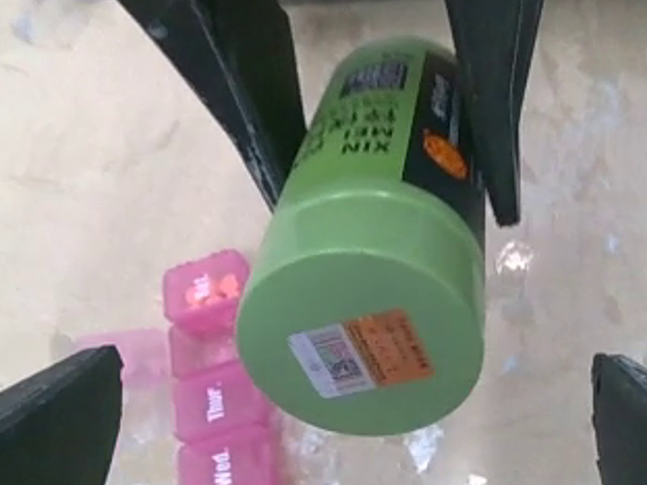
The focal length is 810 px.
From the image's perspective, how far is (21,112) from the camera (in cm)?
50.6

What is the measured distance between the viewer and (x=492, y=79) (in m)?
0.18

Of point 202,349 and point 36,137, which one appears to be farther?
point 36,137

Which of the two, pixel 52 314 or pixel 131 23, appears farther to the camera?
pixel 131 23

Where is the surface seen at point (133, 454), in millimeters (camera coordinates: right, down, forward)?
(-85, 96, 372)

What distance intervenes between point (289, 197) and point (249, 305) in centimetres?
2.6

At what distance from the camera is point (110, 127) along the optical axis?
0.48m

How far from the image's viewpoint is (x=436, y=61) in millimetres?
221

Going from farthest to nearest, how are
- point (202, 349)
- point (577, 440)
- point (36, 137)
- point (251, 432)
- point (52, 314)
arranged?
1. point (36, 137)
2. point (52, 314)
3. point (202, 349)
4. point (251, 432)
5. point (577, 440)

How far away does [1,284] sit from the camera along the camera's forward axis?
446 mm

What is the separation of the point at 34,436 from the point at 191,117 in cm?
35.7

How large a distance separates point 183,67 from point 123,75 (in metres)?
0.32

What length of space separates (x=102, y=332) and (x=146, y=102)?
0.14 meters

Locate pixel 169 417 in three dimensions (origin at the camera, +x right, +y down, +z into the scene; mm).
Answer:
(-70, 80, 376)

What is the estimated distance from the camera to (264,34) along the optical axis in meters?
0.21

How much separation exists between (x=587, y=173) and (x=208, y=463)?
8.25 inches

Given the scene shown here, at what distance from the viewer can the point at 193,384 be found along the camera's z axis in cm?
35.3

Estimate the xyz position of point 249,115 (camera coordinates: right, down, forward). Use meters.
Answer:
(-0.017, -0.030, 0.194)

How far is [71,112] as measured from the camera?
1.613 ft

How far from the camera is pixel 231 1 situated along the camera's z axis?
0.637 ft

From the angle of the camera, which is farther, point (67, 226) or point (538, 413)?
point (67, 226)

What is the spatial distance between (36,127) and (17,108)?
2.4 centimetres

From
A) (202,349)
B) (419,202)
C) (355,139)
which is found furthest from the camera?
(202,349)
